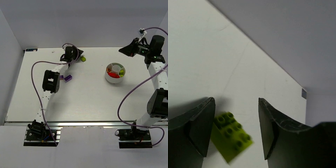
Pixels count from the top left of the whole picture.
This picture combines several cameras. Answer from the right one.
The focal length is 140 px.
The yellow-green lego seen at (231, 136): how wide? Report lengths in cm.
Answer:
4.3cm
